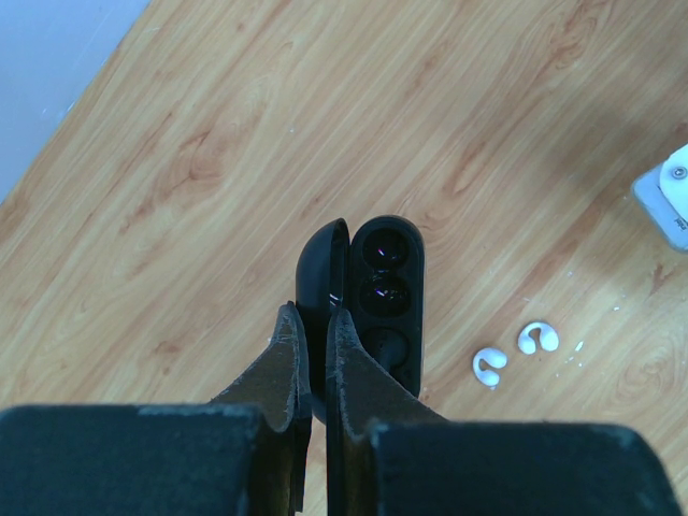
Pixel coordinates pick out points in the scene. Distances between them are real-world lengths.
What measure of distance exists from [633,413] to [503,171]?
0.662 feet

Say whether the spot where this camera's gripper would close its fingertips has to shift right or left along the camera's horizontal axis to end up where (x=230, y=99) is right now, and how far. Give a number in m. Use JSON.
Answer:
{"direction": "left", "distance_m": 0.096}

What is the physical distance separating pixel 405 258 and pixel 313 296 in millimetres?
33

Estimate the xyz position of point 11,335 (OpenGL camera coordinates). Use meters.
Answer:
(-0.333, -0.078, -0.447)

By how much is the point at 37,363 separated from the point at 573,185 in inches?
19.99

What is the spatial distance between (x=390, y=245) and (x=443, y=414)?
260mm

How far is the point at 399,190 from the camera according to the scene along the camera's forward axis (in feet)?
1.267

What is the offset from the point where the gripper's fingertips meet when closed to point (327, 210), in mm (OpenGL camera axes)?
(-7, 59, -247)

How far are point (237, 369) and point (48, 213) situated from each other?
0.250 meters

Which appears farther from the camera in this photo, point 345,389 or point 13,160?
point 13,160

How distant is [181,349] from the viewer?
412mm

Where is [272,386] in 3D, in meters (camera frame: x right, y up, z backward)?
(-0.013, -0.023, -0.084)

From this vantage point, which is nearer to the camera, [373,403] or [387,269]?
[373,403]

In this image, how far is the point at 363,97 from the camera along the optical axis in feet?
1.305

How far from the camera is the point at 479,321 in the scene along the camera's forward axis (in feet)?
1.202

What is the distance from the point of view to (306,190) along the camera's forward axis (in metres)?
0.401

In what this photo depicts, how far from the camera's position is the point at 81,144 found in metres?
0.447

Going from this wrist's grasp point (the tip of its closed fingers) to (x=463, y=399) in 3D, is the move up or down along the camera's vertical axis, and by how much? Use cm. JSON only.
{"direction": "down", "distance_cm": 9.1}

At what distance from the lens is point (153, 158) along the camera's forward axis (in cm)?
43.1

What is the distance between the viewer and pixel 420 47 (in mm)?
392

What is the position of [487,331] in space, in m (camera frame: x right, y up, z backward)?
(0.111, -0.057, -0.365)

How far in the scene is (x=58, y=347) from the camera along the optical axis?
17.15 inches

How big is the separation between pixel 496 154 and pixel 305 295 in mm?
286

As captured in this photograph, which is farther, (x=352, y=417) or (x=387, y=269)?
(x=387, y=269)

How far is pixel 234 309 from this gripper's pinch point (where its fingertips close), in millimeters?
272

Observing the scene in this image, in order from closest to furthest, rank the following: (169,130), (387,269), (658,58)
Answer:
1. (387,269)
2. (658,58)
3. (169,130)

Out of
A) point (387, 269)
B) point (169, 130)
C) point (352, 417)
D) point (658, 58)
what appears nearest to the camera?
point (352, 417)
